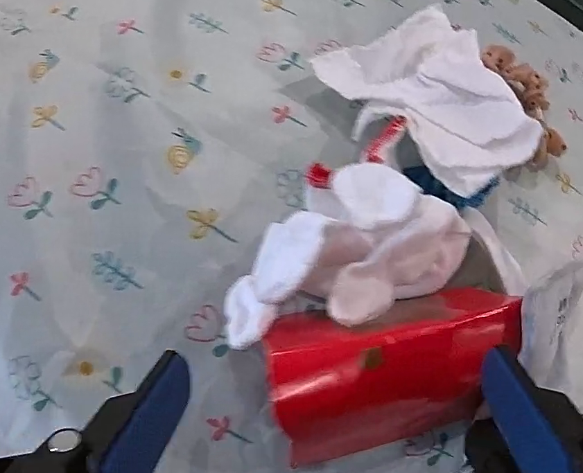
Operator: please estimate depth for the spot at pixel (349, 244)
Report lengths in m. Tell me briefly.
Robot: The depth is 0.122 m.
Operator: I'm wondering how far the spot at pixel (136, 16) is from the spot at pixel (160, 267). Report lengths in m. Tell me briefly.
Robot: I get 0.139 m.
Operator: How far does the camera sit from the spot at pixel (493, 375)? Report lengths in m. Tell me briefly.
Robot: I'd say 0.105 m.
